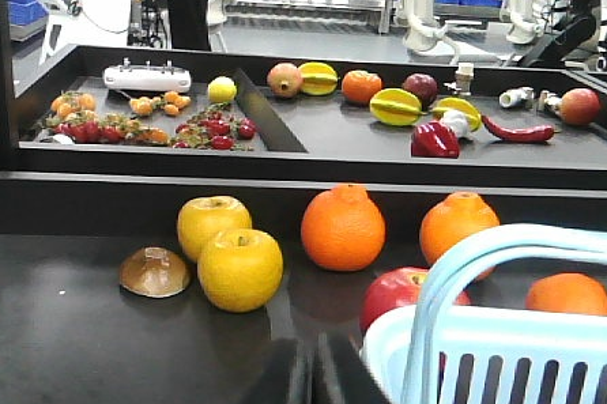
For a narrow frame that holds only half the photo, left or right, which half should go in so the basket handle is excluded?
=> Left.
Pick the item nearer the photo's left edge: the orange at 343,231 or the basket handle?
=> The orange.
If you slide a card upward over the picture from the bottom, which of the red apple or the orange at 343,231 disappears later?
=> The red apple.
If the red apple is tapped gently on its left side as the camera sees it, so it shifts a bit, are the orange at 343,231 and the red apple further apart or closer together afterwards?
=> Further apart.
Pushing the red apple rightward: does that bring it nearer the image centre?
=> No.
